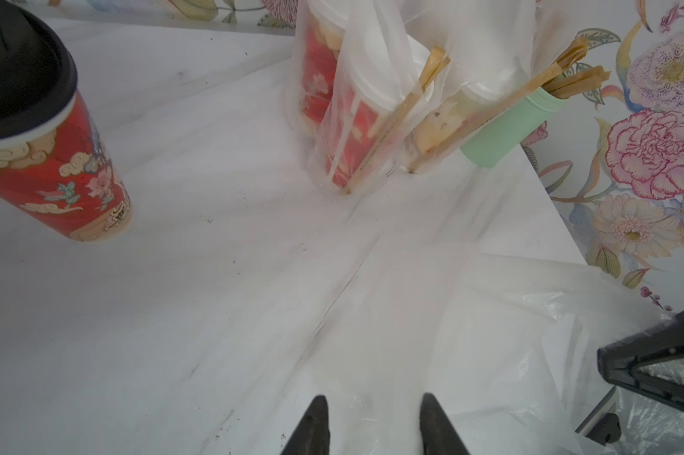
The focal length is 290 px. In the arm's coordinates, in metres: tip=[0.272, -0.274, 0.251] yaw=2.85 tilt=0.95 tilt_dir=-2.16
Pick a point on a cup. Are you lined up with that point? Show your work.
Cup: pixel (59, 176)
Going straight down, the gripper lands at: (286, 395)
Offset right in the picture: about -0.176 m
Offset up in the picture: about 0.126 m
Picture right, in the arm's axes = (cos(yaw), sin(yaw)) = (cos(2.85), sin(2.85)) = (-0.958, 0.287)
Picture up, in the arm's axes = (-sin(yaw), cos(yaw)) = (-0.287, -0.958)
Move = offset right * picture right + offset up * picture up = -0.176 * (-0.958, 0.287) + 0.126 * (-0.287, -0.958) = (0.132, -0.171) m
Goal = tip + move = (0.272, -0.274) + (0.132, -0.171) = (0.404, -0.445) m
Length of the move = sqrt(0.132^2 + (-0.171)^2) = 0.216 m
Lined up (within 0.02 m)? 0.216 >= 0.02, so no
